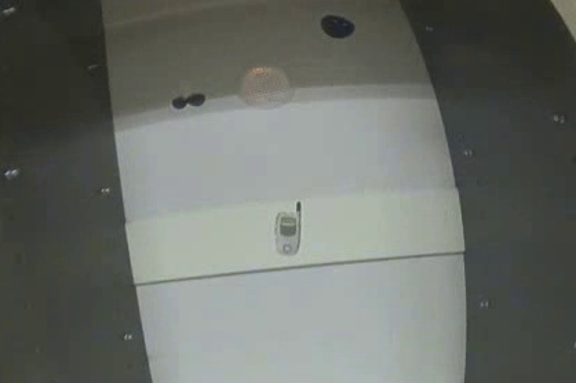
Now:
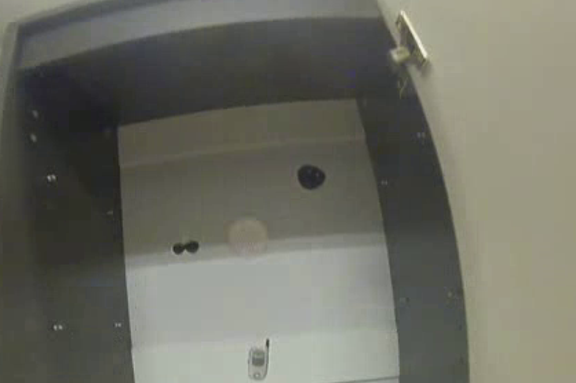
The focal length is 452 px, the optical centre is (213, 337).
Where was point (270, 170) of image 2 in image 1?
[287, 20]
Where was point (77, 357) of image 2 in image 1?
[45, 223]
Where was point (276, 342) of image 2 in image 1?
[309, 206]
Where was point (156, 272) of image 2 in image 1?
[152, 130]
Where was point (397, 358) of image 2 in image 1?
[461, 229]
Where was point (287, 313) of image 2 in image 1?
[320, 173]
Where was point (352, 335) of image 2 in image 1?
[403, 198]
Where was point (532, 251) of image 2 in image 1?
out of view
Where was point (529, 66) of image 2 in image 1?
out of view
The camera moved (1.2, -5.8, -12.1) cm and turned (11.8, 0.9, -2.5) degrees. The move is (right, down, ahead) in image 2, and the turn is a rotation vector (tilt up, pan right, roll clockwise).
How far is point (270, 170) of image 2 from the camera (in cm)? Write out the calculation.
In image 1: (287, 20)
Lens distortion: too large to triangulate
Depth by eye ≈ 57.2 cm
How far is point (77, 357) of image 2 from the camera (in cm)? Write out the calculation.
In image 1: (45, 223)
Lens distortion: too large to triangulate
Depth by eye ≈ 42.6 cm
